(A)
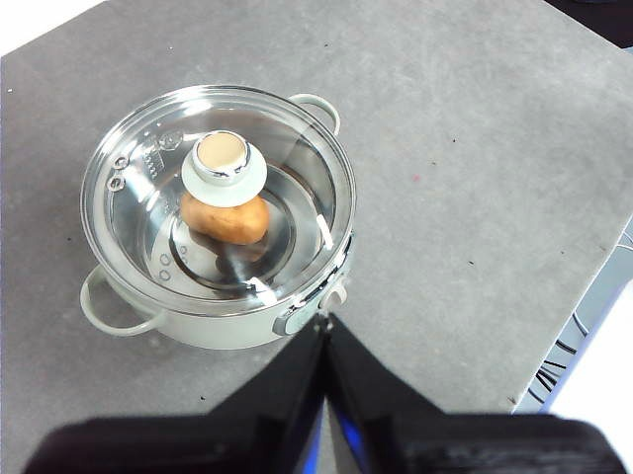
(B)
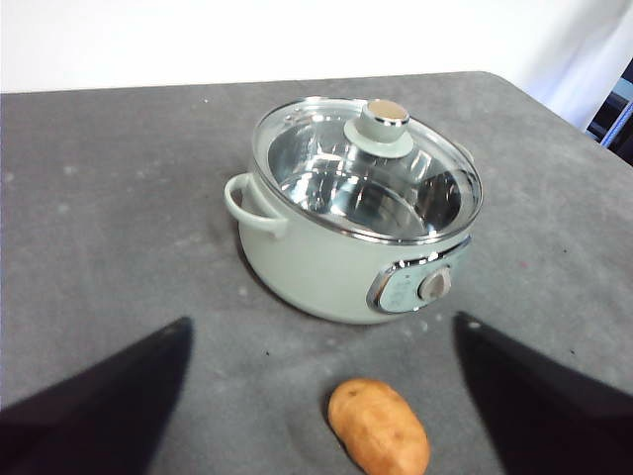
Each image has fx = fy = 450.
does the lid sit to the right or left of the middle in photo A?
Left
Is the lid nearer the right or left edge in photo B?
Right
